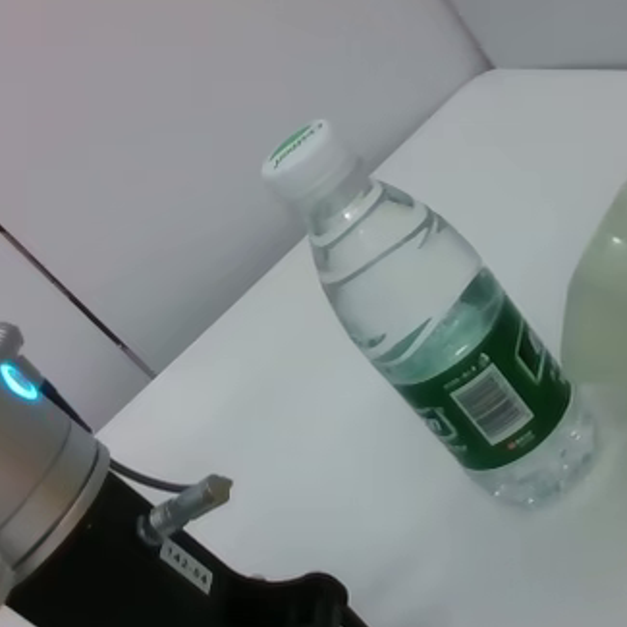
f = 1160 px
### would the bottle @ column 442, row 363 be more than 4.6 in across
nope

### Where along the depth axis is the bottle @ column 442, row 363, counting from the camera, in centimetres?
44.6 cm

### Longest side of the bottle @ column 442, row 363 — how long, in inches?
7.1 in

